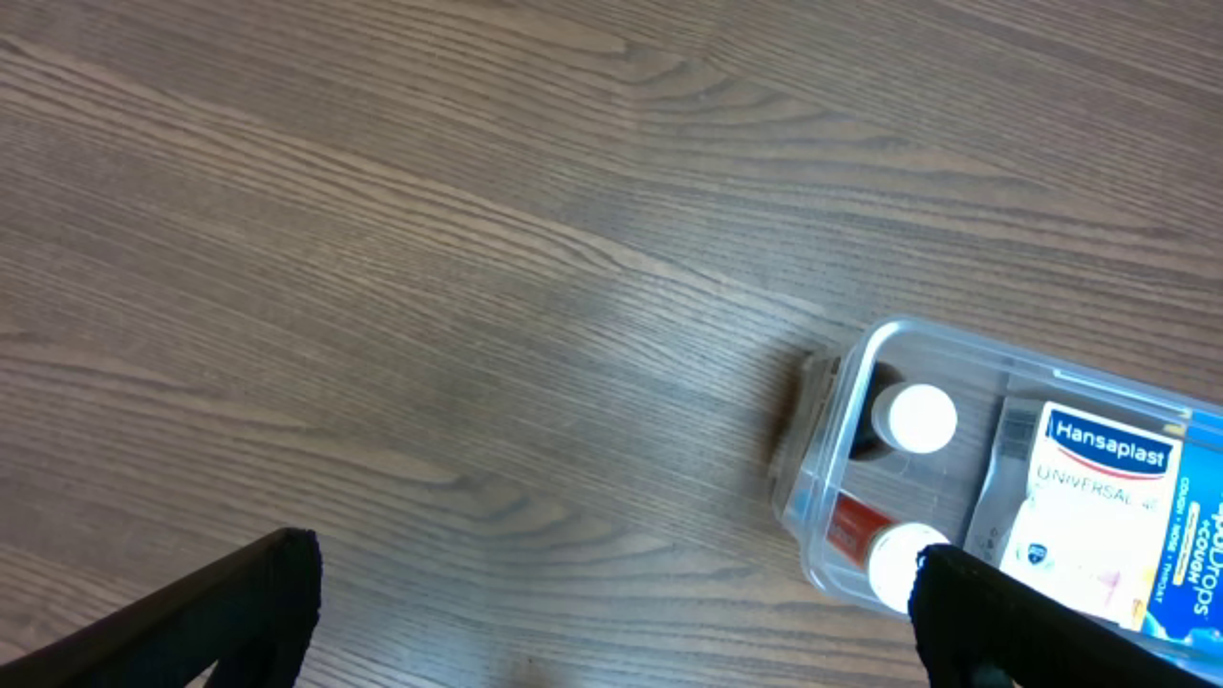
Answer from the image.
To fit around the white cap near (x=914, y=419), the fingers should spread 3.7cm.
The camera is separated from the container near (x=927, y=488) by 37.6cm.
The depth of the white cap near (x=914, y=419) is 26.1cm.
